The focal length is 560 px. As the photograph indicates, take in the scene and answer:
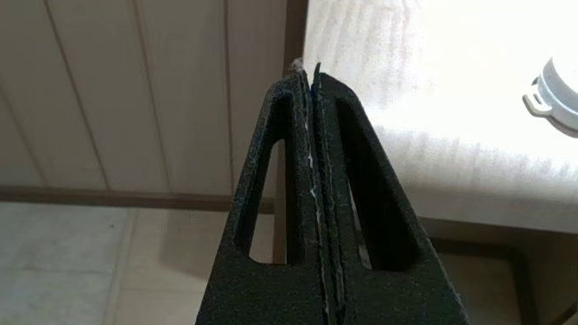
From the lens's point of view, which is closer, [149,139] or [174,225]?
[149,139]

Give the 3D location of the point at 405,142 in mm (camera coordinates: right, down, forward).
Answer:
(66, -13, 340)

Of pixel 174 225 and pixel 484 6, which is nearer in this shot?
pixel 484 6

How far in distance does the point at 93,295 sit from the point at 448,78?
82.9 cm

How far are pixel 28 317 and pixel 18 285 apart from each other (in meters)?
0.065

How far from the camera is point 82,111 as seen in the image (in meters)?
0.891

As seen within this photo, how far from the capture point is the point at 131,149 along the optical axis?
971mm

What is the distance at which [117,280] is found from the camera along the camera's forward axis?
3.355ft

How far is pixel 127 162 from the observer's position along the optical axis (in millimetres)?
1000

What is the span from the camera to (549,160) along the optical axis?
340 millimetres

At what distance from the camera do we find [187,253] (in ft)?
3.469

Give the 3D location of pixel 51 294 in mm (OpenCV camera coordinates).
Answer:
(-423, 230, 1003)

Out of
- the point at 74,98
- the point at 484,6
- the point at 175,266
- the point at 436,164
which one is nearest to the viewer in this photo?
the point at 436,164

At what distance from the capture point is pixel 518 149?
1.118 ft

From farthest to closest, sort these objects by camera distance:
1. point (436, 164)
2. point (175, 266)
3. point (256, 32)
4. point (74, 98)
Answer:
1. point (175, 266)
2. point (74, 98)
3. point (256, 32)
4. point (436, 164)

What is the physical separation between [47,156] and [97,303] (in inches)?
10.71

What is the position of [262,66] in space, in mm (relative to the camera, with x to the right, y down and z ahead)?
(-42, -137, 801)

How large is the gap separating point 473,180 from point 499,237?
796mm

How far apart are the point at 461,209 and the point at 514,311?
77.1 cm

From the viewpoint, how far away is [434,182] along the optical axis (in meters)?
0.348

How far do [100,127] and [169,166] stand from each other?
5.66 inches

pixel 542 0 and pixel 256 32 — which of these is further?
pixel 256 32

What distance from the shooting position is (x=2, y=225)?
1.071 metres
